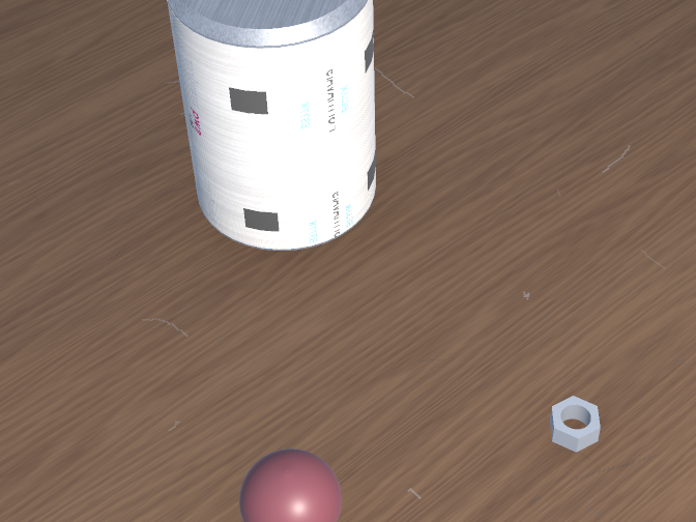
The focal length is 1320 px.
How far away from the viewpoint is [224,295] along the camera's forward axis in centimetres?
51.5

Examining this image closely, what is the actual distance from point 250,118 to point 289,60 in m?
0.03

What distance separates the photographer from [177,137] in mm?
578

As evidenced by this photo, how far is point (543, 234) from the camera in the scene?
533 millimetres

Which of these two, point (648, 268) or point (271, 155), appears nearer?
point (271, 155)

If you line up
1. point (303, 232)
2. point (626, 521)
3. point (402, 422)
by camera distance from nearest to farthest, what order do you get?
point (626, 521) < point (402, 422) < point (303, 232)

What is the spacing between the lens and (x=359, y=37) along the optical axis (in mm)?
471

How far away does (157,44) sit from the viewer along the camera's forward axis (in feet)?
2.04

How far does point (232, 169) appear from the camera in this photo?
19.61 inches

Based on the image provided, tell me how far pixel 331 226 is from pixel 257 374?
7.0 centimetres

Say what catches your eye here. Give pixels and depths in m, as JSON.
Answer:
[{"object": "nut", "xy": [579, 413], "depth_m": 0.468}]

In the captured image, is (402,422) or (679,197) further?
(679,197)

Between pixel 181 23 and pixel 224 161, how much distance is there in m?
0.06

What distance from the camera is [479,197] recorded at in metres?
0.55

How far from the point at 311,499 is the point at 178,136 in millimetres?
216

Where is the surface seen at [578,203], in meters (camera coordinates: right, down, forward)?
(0.095, -0.024, 0.544)

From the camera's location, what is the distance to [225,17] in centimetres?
45.5

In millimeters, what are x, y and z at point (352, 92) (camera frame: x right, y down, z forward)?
(2, -61, 484)
